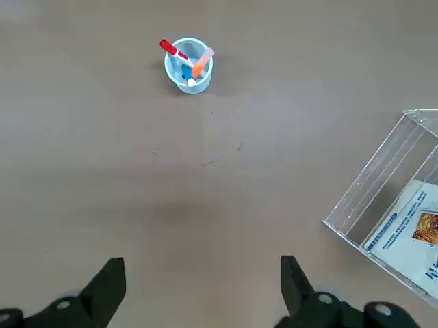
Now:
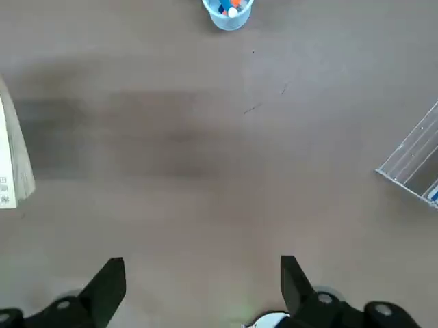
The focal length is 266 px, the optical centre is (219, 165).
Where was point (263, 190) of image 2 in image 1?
[220, 239]
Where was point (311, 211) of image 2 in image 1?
[264, 260]
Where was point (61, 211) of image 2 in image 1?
[9, 259]
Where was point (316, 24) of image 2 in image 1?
[266, 94]
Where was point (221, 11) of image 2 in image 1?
[183, 79]
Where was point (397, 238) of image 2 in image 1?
[344, 287]
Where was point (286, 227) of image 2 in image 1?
[241, 276]
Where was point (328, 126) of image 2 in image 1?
[278, 181]
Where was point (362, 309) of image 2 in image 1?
on the gripper
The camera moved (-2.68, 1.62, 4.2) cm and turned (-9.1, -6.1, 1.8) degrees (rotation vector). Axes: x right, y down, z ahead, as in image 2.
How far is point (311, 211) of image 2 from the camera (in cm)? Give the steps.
Same point in image 1: (264, 260)
Lens distortion: small
With the camera's turn undone = (264, 260) rotated by (9.1, 6.1, -1.8) degrees = (294, 214)
Parallax in x = 294 - 311 = -17 px
Pixels from centre = 294 - 219 = 75 px
Depth = (focal length × move right - pixels from centre × move ahead) / parallax = (266 × (-2.68) - 75 × 4.2) / (-17) = (-712.88 - 315) / (-17) = -1027.88 / (-17) = 60.5 cm
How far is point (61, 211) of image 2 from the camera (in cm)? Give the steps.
Same point in image 1: (9, 259)
Lens distortion: small
With the camera's turn undone = (9, 259) rotated by (9.1, 6.1, -1.8) degrees = (61, 214)
Parallax in y = 214 - 211 = 3 px, too small to triangulate
Depth by eye ≈ 67.5 cm
